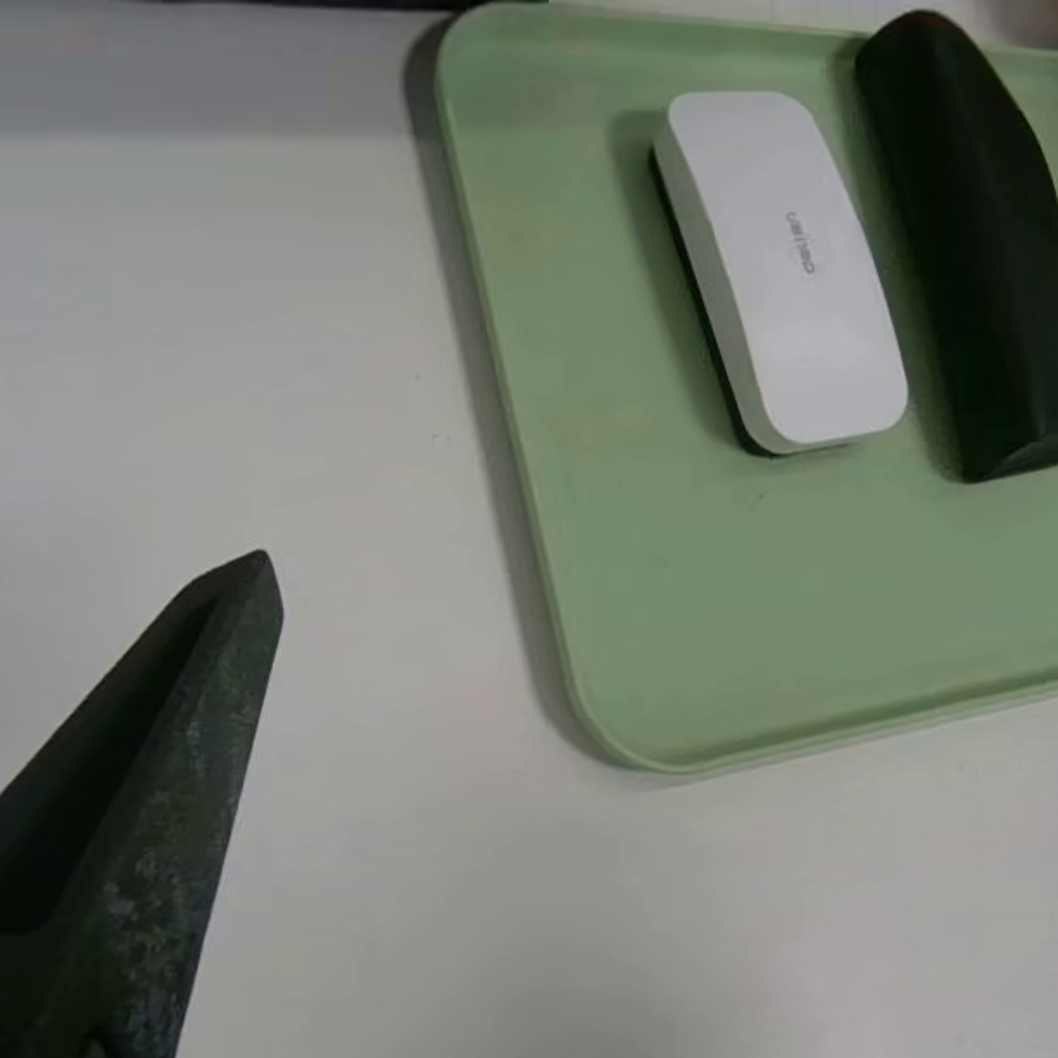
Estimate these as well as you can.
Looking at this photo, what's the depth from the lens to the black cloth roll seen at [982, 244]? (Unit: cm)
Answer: Relative to the camera, the black cloth roll seen at [982, 244] sits at a depth of 40.1 cm.
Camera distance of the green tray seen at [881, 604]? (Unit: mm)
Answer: The green tray seen at [881, 604] has a depth from the camera of 389 mm.
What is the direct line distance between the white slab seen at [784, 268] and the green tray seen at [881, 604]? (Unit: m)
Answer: Going straight from the white slab seen at [784, 268] to the green tray seen at [881, 604] covers 0.119 m.
